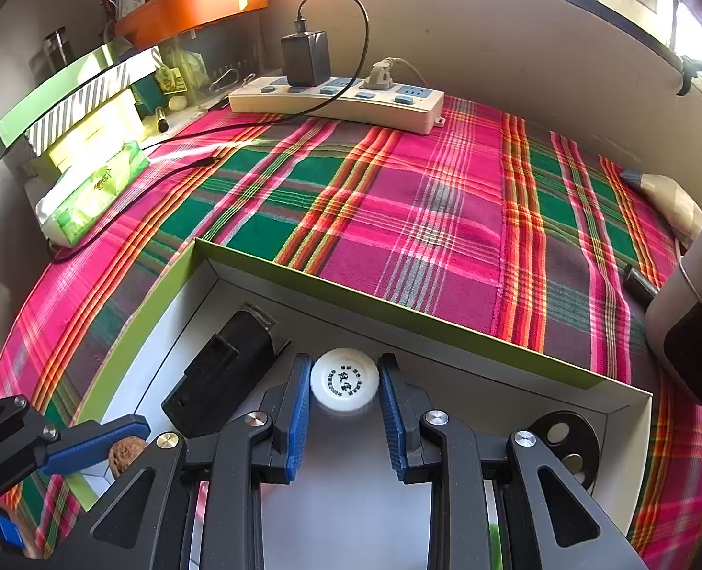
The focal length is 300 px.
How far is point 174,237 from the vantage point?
0.604 ft

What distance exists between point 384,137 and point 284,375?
0.214m

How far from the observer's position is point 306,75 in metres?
0.261

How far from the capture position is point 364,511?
93 millimetres

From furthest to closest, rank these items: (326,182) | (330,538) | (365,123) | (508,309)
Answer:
1. (365,123)
2. (326,182)
3. (508,309)
4. (330,538)

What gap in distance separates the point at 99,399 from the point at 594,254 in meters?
0.315

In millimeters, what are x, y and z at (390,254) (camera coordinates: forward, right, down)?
(164, 22, -17)

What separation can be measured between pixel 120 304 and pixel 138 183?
0.509 ft

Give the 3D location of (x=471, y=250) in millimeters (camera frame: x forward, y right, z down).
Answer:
(165, 72, -21)

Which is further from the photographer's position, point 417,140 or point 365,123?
point 365,123

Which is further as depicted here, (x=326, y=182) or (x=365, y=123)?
(x=365, y=123)

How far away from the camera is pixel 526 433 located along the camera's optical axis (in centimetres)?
6.6

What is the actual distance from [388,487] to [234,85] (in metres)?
0.549

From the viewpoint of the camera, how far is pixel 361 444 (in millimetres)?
109

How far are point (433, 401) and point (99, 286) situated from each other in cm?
23.7

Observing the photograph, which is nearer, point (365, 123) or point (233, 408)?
point (233, 408)

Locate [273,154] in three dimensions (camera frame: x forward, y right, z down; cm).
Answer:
(23.5, -6.7, -11.5)

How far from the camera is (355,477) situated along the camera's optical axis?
0.102 m

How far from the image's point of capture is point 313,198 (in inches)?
7.63

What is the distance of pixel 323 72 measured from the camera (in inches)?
10.63

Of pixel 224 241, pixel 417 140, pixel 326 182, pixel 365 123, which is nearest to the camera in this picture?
pixel 224 241

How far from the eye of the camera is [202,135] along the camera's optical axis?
28.1 centimetres

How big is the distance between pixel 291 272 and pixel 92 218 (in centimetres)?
24.4
